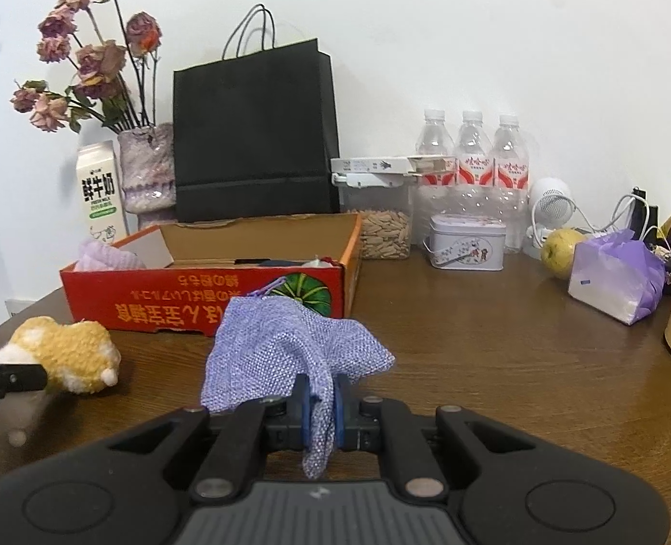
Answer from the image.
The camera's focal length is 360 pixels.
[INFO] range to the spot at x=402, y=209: 0.490 m.
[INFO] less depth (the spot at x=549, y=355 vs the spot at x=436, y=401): The spot at x=436, y=401.
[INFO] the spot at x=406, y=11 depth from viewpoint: 0.466 m.
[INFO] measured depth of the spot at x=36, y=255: 0.772 m.
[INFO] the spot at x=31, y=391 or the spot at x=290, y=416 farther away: The spot at x=31, y=391.
